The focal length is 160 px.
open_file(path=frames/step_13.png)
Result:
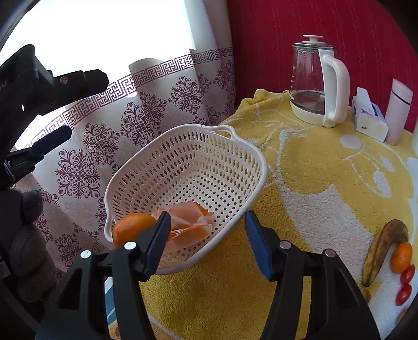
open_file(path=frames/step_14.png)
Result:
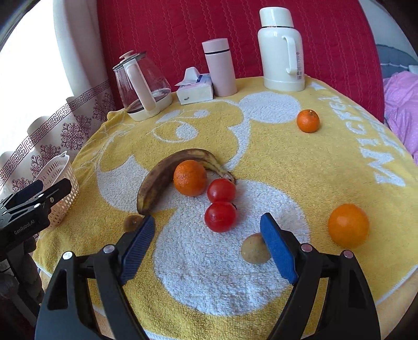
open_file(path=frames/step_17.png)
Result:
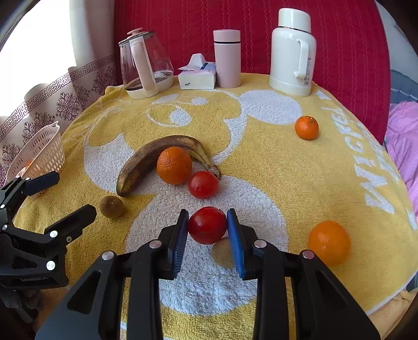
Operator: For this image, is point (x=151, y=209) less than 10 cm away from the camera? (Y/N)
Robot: N
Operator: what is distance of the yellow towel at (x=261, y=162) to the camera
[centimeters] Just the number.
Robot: 19.1
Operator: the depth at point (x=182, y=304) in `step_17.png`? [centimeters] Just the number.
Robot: 9.3
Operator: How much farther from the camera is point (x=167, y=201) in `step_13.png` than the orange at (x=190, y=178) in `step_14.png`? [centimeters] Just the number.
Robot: 6.7
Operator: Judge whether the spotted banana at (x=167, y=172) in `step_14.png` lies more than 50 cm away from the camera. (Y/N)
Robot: N
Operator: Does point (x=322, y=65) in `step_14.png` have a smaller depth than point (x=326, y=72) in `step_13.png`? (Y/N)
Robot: N
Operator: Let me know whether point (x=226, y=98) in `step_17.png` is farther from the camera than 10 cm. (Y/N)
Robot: Y
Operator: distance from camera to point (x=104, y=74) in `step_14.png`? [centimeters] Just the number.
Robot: 70.1
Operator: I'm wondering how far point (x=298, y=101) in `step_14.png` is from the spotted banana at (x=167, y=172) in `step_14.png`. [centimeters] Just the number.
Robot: 31.1
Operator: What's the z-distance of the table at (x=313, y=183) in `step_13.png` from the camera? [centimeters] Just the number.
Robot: 20.1
